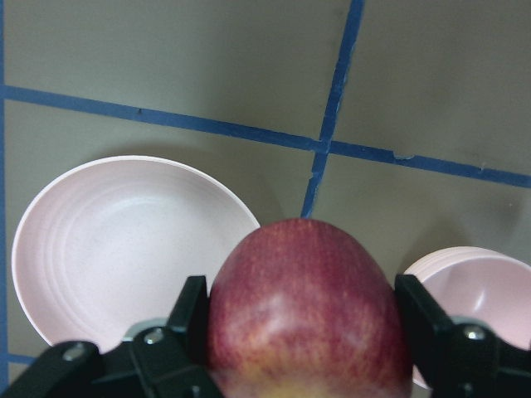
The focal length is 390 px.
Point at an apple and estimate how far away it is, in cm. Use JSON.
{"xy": [304, 325], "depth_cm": 10.6}
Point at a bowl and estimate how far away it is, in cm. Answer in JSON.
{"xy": [111, 238], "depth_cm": 30.7}
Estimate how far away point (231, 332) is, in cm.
11.3
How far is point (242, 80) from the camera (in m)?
0.278
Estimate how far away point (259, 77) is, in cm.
27.8
